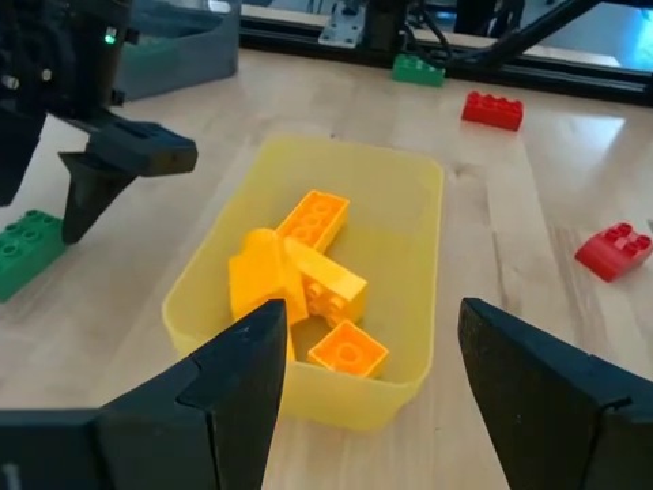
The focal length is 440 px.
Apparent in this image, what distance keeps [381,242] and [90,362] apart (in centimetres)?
20.7

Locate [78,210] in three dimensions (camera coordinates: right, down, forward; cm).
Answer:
(-15.5, -2.2, 27.4)

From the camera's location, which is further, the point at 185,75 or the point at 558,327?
the point at 185,75

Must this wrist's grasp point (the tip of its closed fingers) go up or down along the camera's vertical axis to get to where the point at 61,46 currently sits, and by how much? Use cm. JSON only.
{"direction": "up", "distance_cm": 12.6}

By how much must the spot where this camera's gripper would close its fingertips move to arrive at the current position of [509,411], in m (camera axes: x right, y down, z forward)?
(0.023, 0.011, -0.029)

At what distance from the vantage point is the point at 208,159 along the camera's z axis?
400 millimetres

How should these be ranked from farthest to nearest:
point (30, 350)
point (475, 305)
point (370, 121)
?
point (370, 121)
point (30, 350)
point (475, 305)

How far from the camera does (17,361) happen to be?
24.6 centimetres

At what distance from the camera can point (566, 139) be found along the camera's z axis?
47.3 centimetres

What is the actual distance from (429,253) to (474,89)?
0.367 m

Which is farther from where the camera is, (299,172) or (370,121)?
(370,121)

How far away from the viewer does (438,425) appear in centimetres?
23.5

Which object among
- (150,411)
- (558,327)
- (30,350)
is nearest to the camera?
(150,411)

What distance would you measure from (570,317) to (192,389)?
11.69 inches

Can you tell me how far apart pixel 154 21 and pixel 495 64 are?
45.1 centimetres

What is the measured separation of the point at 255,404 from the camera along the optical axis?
7.9cm

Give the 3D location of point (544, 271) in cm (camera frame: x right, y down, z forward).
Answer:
(16.3, 2.0, 32.5)

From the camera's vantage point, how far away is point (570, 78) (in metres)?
0.556

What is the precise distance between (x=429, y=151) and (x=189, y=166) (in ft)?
0.829

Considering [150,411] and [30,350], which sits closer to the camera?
[150,411]

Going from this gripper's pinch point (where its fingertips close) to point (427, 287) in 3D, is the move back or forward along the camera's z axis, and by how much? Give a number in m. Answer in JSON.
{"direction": "forward", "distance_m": 0.130}

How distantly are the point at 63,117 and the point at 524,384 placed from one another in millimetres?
272

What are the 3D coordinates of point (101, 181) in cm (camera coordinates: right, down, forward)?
(-13.0, -3.7, 25.5)

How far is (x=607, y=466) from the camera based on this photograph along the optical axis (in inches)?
2.21

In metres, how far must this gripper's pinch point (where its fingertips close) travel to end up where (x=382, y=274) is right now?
0.204

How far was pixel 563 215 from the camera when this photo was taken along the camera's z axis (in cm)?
37.5

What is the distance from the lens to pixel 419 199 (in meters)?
0.321
